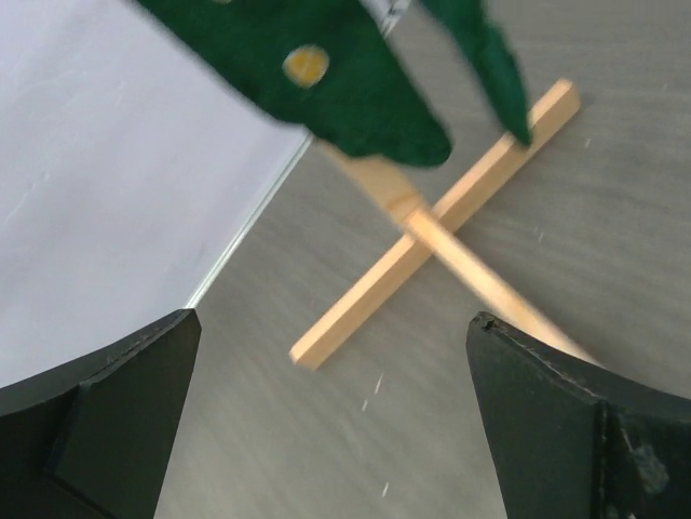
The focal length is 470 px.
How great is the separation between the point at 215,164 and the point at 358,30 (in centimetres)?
39.4

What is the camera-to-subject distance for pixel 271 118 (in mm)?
214

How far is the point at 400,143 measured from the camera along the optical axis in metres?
0.202

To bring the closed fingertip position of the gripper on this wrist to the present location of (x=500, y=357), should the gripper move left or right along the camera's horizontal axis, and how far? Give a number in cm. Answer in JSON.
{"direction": "right", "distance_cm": 4.5}

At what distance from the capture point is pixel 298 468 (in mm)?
327

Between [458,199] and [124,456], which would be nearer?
[124,456]

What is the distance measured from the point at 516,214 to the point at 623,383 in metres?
0.245

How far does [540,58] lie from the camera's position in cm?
36.7

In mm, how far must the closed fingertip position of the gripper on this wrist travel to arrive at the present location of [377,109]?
93

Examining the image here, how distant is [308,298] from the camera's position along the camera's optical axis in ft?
1.302

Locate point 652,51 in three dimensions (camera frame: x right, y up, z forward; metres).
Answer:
(0.205, 0.139, 0.313)

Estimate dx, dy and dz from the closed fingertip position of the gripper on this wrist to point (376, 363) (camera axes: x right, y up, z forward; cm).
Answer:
(2.7, -5.4, 18.0)

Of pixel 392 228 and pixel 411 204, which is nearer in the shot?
pixel 411 204

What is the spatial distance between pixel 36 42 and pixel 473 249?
408 mm

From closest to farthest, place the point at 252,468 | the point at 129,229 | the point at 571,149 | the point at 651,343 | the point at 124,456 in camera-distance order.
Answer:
the point at 124,456 → the point at 651,343 → the point at 571,149 → the point at 252,468 → the point at 129,229

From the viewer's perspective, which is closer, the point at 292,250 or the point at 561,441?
the point at 561,441

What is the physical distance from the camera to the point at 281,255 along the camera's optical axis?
444mm

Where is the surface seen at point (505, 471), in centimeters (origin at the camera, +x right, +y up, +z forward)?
(4.0, -5.3, 11.5)

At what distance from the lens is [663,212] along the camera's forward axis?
0.864 ft

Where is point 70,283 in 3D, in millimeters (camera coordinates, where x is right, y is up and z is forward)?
(-296, -26, 495)

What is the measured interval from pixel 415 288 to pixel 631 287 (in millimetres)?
135

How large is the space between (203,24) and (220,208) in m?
0.398

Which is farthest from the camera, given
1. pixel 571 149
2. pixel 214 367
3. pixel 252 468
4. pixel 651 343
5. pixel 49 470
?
pixel 214 367

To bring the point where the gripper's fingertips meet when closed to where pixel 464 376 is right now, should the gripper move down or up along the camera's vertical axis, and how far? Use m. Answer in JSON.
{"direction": "down", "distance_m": 0.052}

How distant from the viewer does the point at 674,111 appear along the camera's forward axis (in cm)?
28.6

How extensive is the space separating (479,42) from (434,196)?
21.5 cm

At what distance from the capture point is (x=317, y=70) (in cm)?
18.4
